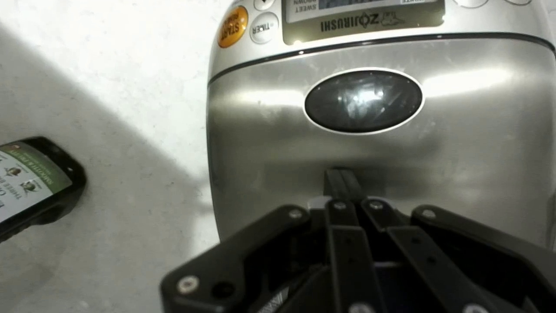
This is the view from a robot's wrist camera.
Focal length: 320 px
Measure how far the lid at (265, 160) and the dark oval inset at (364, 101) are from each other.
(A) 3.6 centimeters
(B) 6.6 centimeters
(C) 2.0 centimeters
B
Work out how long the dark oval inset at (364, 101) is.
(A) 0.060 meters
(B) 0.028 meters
A
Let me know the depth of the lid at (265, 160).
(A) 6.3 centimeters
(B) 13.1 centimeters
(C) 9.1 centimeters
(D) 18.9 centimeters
D
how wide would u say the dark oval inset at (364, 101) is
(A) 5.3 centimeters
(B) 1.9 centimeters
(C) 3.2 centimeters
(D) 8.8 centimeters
C
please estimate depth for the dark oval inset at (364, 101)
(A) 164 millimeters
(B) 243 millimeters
A
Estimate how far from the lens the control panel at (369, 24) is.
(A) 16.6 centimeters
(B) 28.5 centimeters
A
